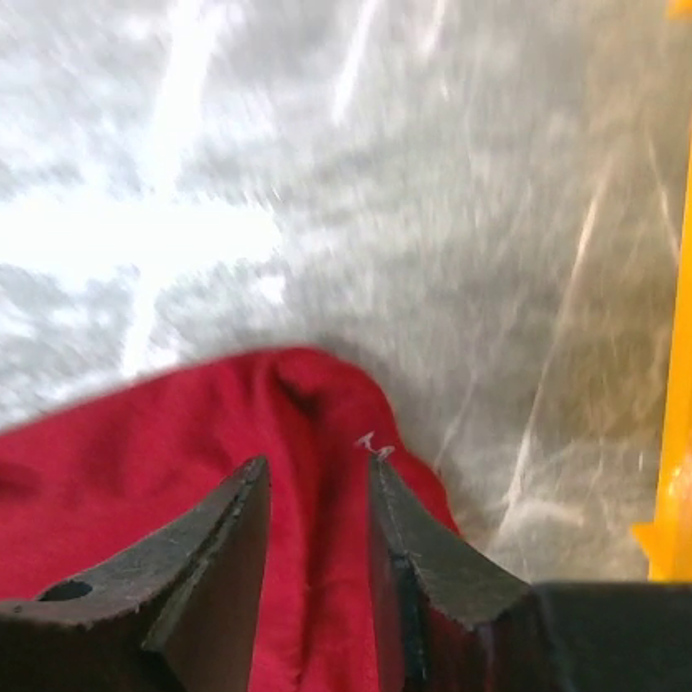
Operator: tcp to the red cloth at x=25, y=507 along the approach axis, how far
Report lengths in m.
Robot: 0.019 metres
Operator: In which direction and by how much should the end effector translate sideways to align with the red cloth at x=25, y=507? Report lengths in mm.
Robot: Left by 93 millimetres
